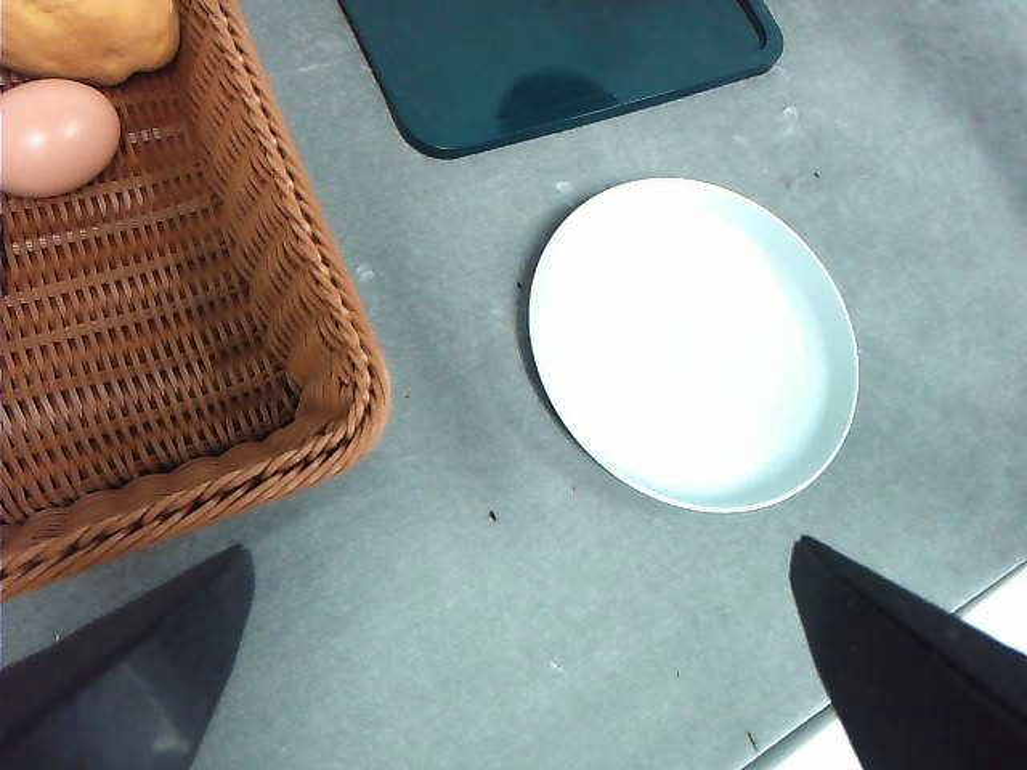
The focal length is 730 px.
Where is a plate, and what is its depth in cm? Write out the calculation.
Location: (694, 340)
Endpoints: (566, 217), (822, 472)
Span in the image = sqrt((822 - 566)^2 + (472 - 217)^2) = 361 px
Actual span: about 18.7 cm
Depth = focal length * actual span / span in the image = 730 * 18.7 / 361 = 37.8 cm
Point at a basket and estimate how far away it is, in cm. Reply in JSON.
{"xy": [178, 321], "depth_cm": 33.0}
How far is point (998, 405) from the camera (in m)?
0.442
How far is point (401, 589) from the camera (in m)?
0.323
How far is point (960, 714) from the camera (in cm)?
8.1
